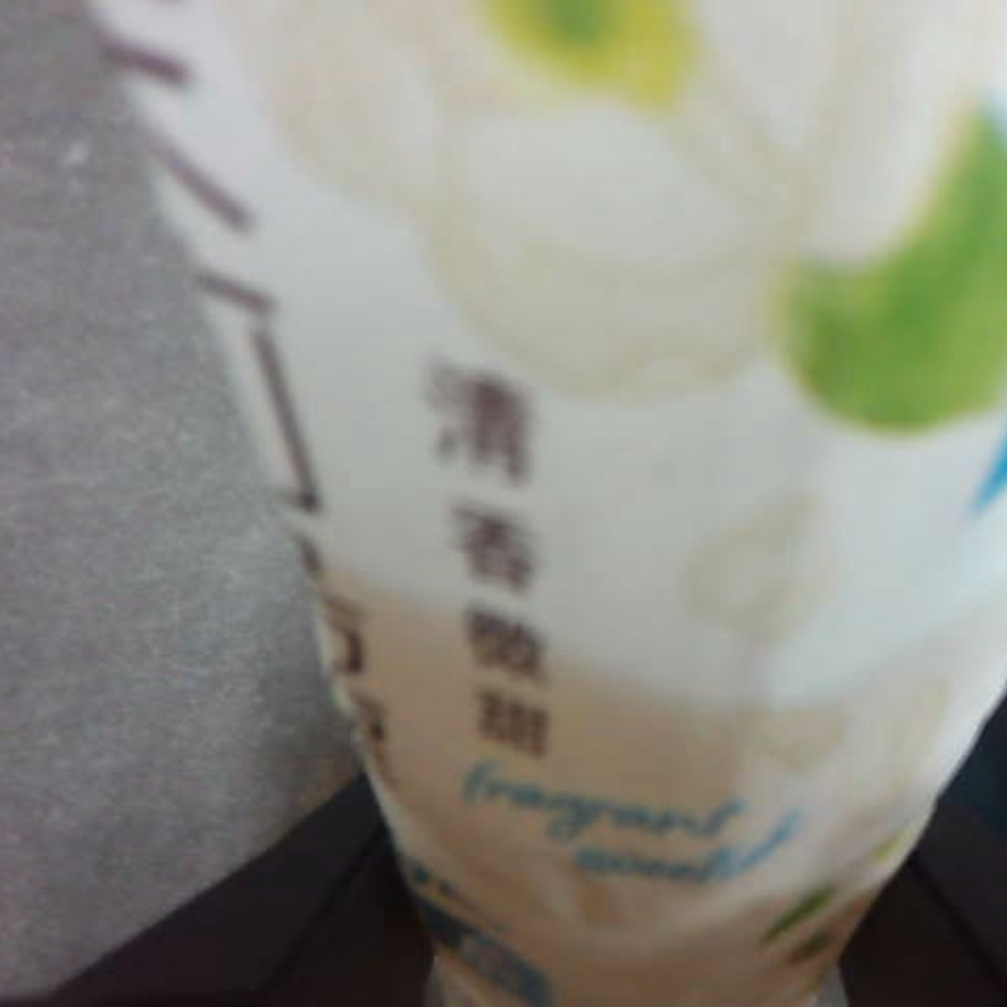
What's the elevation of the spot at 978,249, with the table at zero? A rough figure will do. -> Around 174 millimetres.
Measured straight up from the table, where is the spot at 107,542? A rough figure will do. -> Around 0 millimetres.
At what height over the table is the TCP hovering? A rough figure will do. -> Around 86 millimetres.
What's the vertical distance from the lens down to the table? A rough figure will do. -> Around 199 millimetres.
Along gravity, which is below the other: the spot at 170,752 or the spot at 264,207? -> The spot at 170,752.
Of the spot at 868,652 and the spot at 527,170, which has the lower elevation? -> The spot at 868,652.
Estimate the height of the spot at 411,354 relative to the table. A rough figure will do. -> Around 168 millimetres.
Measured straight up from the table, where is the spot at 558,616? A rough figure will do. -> Around 154 millimetres.
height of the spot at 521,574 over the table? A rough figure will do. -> Around 156 millimetres.
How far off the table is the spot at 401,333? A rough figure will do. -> Around 168 millimetres.
